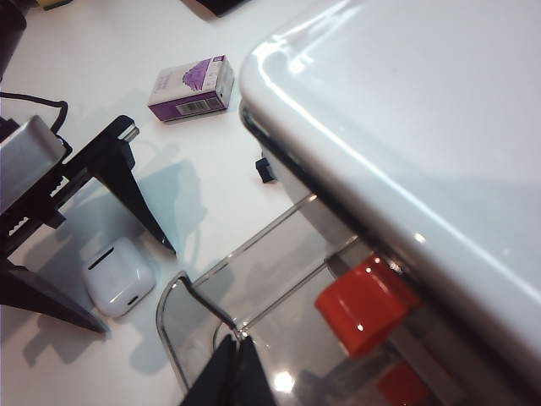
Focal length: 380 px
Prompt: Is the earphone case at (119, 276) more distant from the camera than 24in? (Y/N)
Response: N.

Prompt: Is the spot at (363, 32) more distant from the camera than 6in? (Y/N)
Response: N.

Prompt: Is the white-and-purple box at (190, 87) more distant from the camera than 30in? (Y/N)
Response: N.

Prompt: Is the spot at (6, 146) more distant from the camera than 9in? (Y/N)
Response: N.

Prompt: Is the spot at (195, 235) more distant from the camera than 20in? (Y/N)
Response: N.

